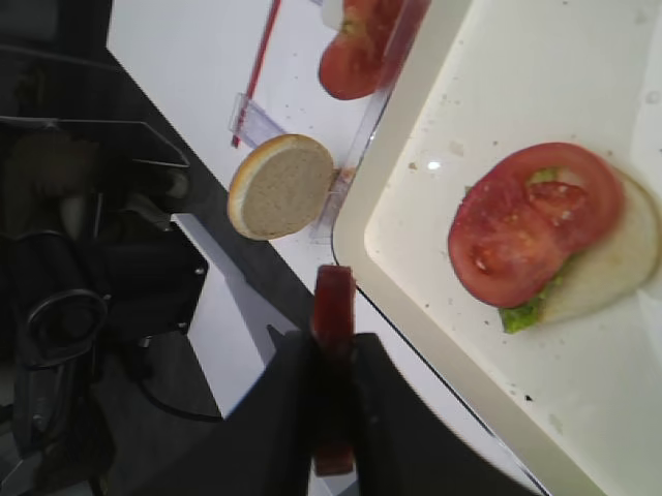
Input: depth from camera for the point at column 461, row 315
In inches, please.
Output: It's about 12.3 in away.
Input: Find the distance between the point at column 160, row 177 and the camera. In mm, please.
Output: Maybe 2066 mm.
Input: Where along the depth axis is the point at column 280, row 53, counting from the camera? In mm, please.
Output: It's roughly 436 mm from the lens.
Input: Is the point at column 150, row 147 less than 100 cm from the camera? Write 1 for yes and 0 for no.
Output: 0
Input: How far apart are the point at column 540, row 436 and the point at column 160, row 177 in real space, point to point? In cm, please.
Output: About 199.6 cm apart.
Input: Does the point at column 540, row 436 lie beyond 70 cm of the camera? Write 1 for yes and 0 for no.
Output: 0
